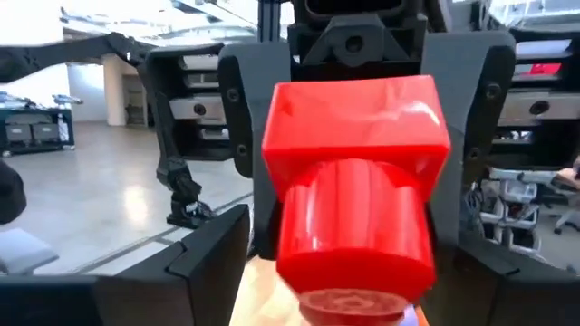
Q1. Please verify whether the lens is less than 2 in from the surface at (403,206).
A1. No

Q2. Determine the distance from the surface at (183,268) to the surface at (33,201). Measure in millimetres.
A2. That's roughly 4107 mm.

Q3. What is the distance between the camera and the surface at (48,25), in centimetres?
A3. Somewhere near 411 cm.

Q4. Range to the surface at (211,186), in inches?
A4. The surface at (211,186) sits about 144 in away.

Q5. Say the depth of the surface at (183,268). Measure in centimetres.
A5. Somewhere near 6 cm.

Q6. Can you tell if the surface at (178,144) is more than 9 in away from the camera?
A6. No

